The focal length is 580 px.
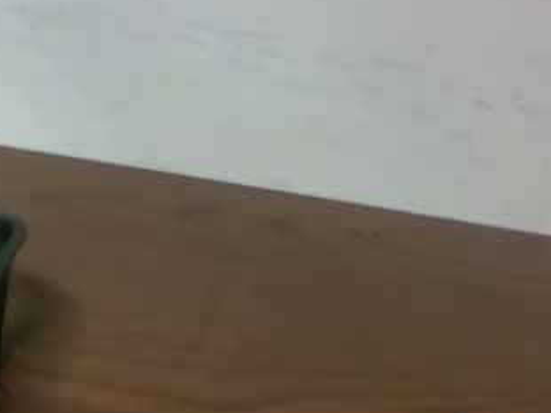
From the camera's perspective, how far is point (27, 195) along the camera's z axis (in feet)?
1.636

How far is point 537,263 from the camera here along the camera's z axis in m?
0.624

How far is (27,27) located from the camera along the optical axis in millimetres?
513

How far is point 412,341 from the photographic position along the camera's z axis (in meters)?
0.444

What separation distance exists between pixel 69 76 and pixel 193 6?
5.34 inches

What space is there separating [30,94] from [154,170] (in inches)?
5.77

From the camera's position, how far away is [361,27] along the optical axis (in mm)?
559

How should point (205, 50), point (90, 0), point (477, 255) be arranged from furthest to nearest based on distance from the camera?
point (477, 255) > point (205, 50) > point (90, 0)

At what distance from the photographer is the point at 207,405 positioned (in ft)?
1.084

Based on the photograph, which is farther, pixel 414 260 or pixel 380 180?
pixel 380 180

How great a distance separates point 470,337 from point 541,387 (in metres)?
0.057

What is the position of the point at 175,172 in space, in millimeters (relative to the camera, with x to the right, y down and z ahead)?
(-107, -37, 604)

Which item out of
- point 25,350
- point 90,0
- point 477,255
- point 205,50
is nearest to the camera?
point 25,350

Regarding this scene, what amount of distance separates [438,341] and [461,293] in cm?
8.8

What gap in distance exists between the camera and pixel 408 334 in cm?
45.0

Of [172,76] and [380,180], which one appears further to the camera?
[380,180]

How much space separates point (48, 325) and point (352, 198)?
1.241 ft

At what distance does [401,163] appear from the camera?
631 mm

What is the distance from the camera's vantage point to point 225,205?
57.5 cm

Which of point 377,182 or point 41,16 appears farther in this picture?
point 377,182

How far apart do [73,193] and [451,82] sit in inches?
14.94

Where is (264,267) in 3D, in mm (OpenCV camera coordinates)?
(-11, 52, 487)

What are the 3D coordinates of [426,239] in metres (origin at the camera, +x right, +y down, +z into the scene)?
(0.150, 0.034, 0.615)
